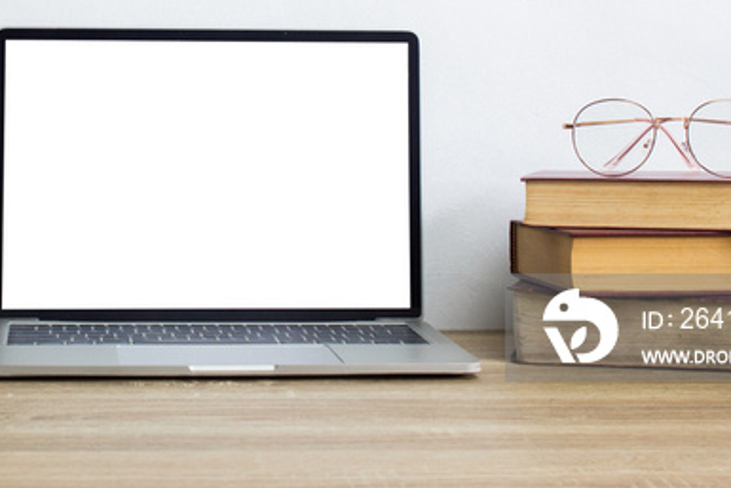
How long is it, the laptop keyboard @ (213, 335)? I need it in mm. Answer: My estimate is 281 millimetres.
